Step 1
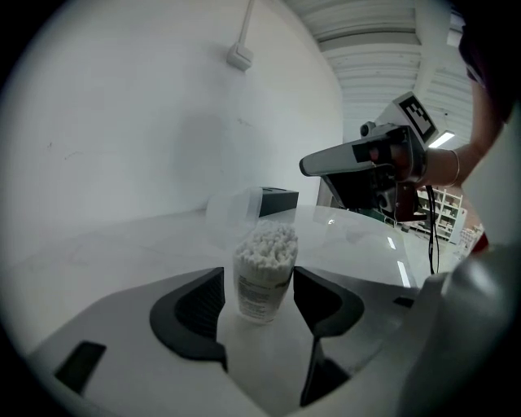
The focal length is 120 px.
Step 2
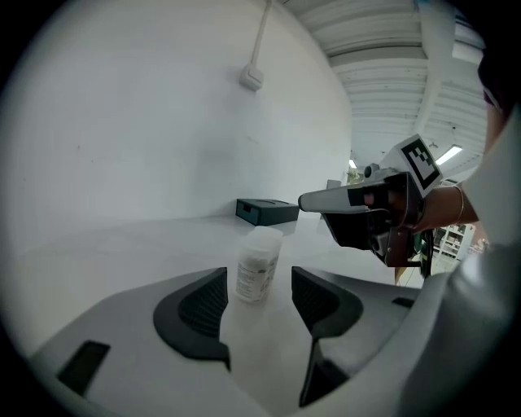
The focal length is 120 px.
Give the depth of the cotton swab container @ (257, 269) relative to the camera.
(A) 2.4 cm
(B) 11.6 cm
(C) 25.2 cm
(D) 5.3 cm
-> (B)
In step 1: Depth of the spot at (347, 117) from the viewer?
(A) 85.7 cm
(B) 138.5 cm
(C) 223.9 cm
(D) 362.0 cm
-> (C)
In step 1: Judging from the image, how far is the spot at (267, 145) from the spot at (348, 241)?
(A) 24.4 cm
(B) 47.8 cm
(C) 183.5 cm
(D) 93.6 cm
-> (B)
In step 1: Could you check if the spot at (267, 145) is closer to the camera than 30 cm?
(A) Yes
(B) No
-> (B)
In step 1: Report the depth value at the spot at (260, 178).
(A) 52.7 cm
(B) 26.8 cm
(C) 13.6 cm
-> (A)
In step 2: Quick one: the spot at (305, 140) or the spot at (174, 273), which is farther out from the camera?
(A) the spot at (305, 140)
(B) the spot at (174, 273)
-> (A)
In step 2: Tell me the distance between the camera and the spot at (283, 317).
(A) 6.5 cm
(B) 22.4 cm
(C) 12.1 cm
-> (C)
